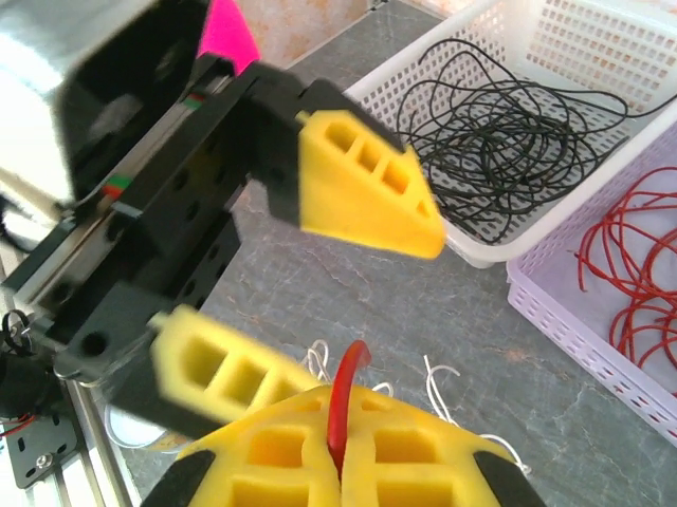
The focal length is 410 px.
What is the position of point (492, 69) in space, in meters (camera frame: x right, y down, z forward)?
(0.202, -0.245, 0.555)

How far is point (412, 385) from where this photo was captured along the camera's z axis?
39.3 centimetres

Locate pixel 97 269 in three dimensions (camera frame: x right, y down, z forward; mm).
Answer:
(-68, 6, 115)

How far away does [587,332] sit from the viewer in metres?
0.309

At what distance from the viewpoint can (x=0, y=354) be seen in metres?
0.412

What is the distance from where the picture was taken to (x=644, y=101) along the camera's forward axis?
1.536ft

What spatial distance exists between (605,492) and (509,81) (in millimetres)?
470

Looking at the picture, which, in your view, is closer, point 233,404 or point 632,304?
point 233,404

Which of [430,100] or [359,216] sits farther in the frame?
[430,100]

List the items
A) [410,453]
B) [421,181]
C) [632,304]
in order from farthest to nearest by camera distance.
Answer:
[632,304] → [421,181] → [410,453]

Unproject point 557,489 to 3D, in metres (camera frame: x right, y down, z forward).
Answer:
(0.174, 0.194, 0.331)

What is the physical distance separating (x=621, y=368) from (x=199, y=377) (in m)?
0.308

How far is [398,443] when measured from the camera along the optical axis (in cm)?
7.1

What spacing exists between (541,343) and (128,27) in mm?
410

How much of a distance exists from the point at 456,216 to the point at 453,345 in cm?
14.7

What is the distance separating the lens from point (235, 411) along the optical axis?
9.4 centimetres

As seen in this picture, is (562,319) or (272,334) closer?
(562,319)

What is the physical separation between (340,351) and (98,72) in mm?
380

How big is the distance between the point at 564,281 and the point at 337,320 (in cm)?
23.2

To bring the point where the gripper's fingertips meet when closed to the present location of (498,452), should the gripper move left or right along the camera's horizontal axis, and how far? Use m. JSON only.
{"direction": "right", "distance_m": 0.024}

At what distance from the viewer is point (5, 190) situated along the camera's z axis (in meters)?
0.115

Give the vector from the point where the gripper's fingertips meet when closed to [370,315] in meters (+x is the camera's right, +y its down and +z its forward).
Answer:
(0.029, 0.034, 0.343)

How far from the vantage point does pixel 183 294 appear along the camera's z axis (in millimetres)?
142

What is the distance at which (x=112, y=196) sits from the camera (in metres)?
0.112

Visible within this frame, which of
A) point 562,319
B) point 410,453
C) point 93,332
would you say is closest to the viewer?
point 410,453

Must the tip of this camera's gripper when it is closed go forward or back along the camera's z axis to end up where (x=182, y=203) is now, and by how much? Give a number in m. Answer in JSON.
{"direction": "forward", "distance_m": 0.029}

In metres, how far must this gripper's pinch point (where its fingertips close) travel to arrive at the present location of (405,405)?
0.019
